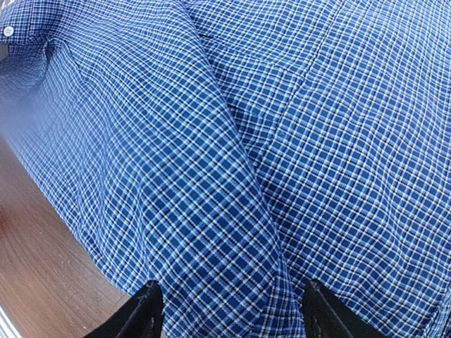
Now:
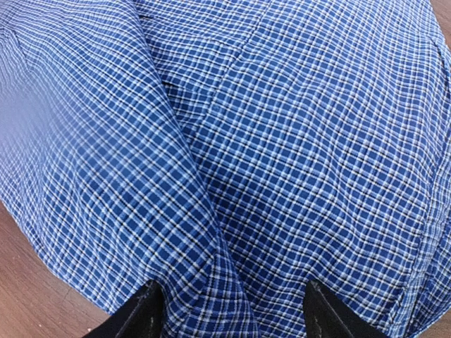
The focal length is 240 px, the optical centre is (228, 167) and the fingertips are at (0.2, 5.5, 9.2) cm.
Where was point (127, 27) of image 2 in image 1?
[190, 47]
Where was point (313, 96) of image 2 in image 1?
[371, 126]
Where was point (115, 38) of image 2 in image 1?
[179, 58]
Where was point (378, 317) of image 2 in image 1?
[414, 332]
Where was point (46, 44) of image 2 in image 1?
[102, 56]
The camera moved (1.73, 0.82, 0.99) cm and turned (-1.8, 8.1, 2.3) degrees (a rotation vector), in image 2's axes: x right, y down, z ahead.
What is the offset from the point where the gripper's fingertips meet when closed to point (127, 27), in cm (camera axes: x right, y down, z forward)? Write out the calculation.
Match in image 1: (190, 47)
Lens distortion: too large to triangulate
Depth by eye ≈ 13.2 cm
Right of the camera ≈ -6.8 cm
Down from the camera ≈ -9.4 cm
Offset = (right, down, depth) - fingertips = (-6.8, -9.4, 13.2) - (0.2, 5.5, 9.2) = (-7.0, -14.9, 4.0) cm
Between the fingers? no
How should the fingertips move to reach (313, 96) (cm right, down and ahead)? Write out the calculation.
Match in image 1: (371, 126)
Lens distortion: large, but it has little effect on this depth
Corrected for the turn = (371, 126) rotated by (1.8, -8.1, -2.3) degrees = (327, 117)
Parallax in y = 117 - 96 = 21 px
Pixels from centre = 117 - 167 = -50 px
Depth = (focal length · move down - pixels from centre · move ahead) / parallax = (240 · 0.82 - (-50) · 0.99) / 21 = (196.8 - (-49.5)) / 21 = 246.3 / 21 = 11.7 cm
Right of the camera ≈ 4.5 cm
Down from the camera ≈ -3.8 cm
Offset = (right, down, depth) - fingertips = (4.5, -3.8, 11.7) - (0.2, 5.5, 9.2) = (4.3, -9.3, 2.5) cm
Between the fingers? no
